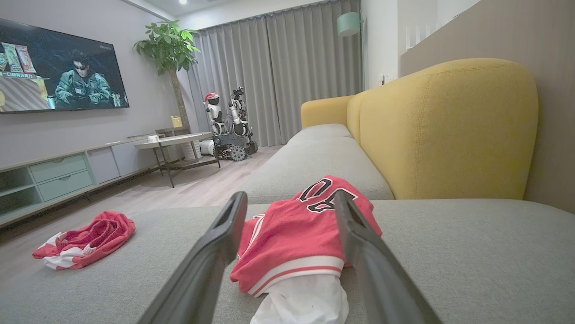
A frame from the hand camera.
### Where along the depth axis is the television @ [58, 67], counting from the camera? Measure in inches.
Approximately 77.1 inches

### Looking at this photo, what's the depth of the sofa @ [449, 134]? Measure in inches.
Approximately 21.7 inches

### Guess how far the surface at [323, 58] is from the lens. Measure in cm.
Approximately 346.6 centimeters

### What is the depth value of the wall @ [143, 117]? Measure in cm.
Approximately 294.9 centimeters

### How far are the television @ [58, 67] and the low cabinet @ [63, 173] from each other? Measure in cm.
Approximately 105.7 centimeters

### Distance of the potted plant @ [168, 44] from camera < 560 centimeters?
Yes

